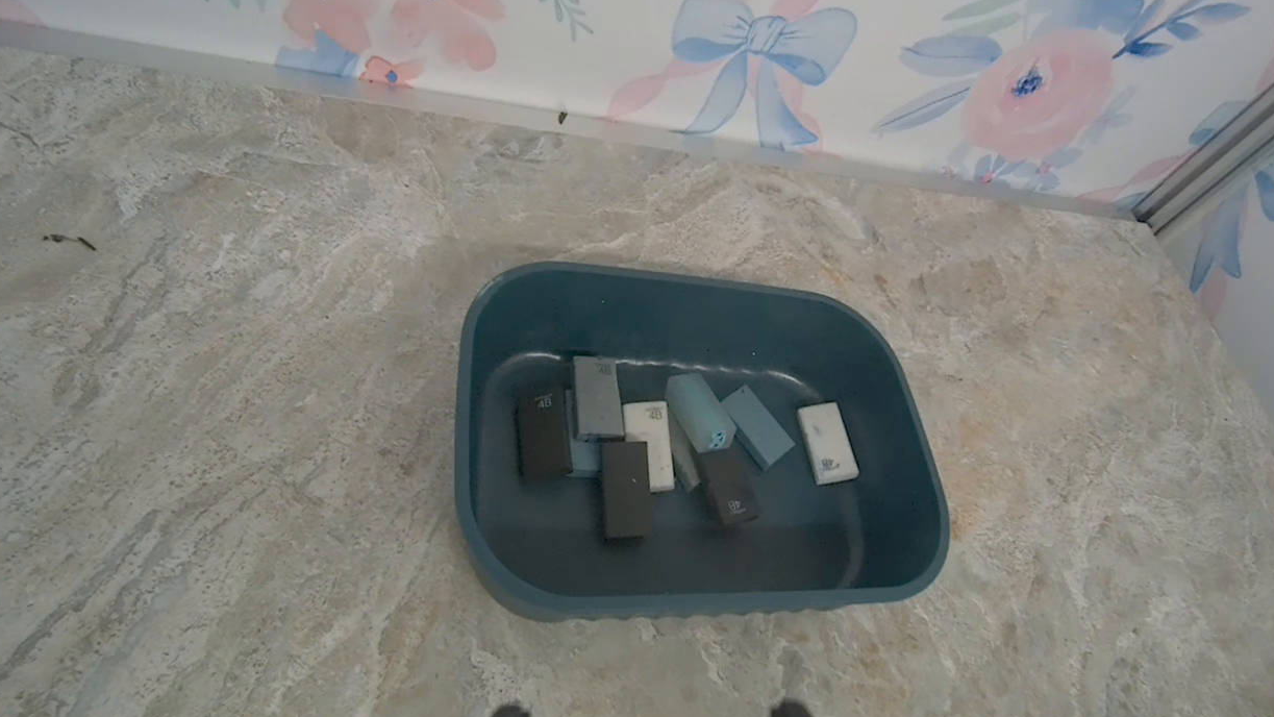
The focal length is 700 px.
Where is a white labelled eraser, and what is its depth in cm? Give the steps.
Location: (644, 419)
Edges: (644, 401), (651, 490)
Size in the image = sqrt((651 - 644)**2 + (490 - 401)**2) = 89 px
Actual size ~ 4.5 cm
Distance = focal length * actual size / size in the image = 700 * 4.5 / 89 = 35.4 cm
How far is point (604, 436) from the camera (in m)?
0.369
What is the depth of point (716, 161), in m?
0.549
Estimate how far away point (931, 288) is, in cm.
55.2
